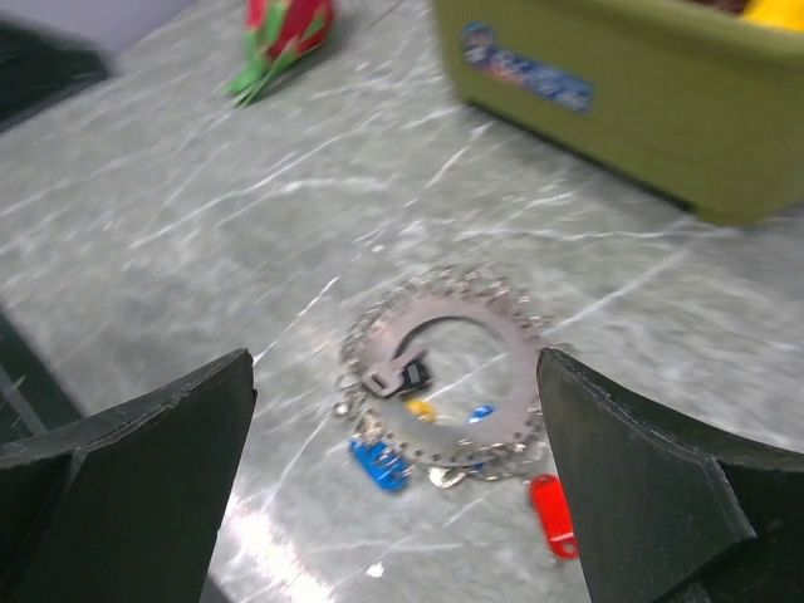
Is 50 cm more than the distance from the fingertips to the red key at (548, 501)? Format: JSON
Answer: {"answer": true}
Q: lateral offset of the yellow key at (417, 407) from the end effector's fingertips. I need it in cm. Format: JSON Use signs: + is right.
Answer: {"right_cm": 0.9}
how far do the fingers have to go forward to get to the yellow key at (417, 407)
I need it in cm. Format: JSON
Answer: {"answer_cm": 8.4}
